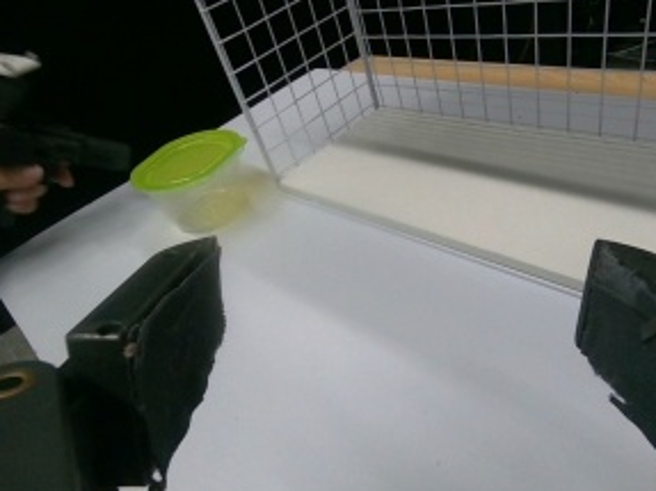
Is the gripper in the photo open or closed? Open
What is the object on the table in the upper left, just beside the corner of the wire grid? A clear plastic container with a green lid
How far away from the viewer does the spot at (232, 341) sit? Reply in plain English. I'd say 34.9 centimetres.
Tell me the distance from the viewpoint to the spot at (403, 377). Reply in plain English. Looks like 28.3 centimetres.
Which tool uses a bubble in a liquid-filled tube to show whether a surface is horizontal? A spirit level
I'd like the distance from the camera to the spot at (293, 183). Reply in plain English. Roughly 46.7 centimetres.
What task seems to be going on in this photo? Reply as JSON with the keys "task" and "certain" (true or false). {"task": "a robot or hand-held gripper working at a table, perhaps about to pick up a lidded container", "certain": false}
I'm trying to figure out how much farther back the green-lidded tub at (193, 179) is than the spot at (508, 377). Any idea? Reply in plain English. About 16.7 centimetres.
